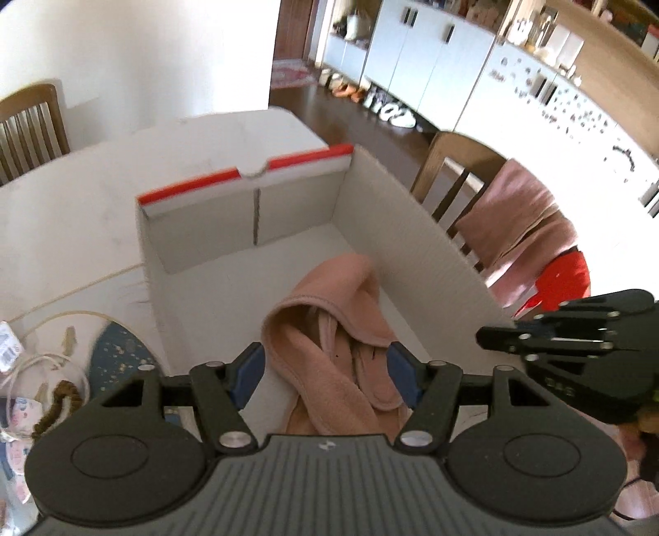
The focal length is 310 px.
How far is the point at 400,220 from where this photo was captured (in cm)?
26.9

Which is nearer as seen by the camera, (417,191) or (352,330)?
(352,330)

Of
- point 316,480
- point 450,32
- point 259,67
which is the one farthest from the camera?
point 450,32

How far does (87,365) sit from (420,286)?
32.6 centimetres

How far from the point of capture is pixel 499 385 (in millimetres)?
77

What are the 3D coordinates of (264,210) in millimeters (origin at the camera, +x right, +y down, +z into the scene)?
(-59, -61, 286)

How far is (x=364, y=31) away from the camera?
203.2 cm

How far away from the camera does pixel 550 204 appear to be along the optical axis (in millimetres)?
460

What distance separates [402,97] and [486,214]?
1.854 meters

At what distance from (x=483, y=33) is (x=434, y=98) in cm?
60.8

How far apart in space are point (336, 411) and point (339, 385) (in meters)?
0.019

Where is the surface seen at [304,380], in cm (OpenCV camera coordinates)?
(-1.6, 7.8, 22.0)

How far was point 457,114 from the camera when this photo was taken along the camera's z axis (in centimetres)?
163.9

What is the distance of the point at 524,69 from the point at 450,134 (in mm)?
1267

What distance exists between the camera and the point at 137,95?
2.775 feet

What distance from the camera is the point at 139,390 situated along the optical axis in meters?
0.080

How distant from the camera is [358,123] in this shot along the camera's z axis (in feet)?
6.602

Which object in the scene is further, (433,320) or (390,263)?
(390,263)

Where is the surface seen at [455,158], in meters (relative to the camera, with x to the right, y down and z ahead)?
(0.275, -0.247, 0.585)

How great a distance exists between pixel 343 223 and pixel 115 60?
1066 millimetres

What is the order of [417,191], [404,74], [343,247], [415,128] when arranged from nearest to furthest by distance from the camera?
1. [343,247]
2. [417,191]
3. [404,74]
4. [415,128]

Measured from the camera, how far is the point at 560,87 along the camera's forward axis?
100.0 cm

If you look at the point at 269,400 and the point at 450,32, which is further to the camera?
the point at 450,32
